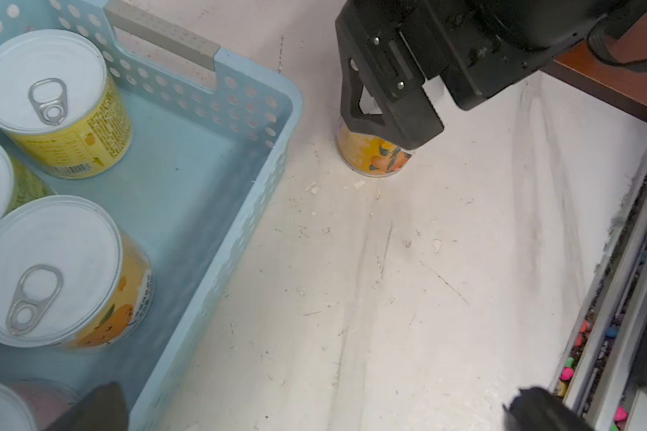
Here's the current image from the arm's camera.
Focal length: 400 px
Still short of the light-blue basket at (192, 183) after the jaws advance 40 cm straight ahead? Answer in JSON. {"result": false}
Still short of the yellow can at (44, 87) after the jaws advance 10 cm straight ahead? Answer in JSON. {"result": true}
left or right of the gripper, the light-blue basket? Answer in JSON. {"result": "left"}
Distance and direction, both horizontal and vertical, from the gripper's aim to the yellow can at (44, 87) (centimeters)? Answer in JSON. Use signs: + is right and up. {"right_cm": -17.6, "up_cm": 2.3}
